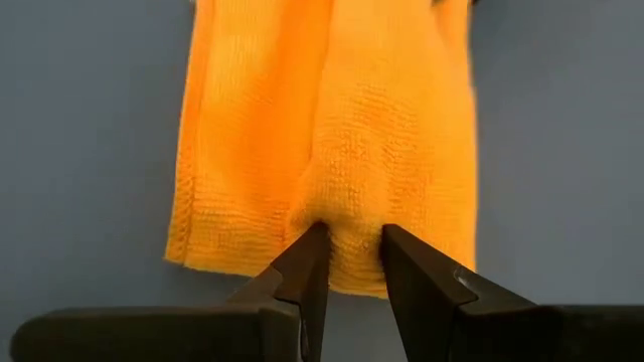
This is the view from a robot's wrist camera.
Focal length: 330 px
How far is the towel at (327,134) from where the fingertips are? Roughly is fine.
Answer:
37 mm
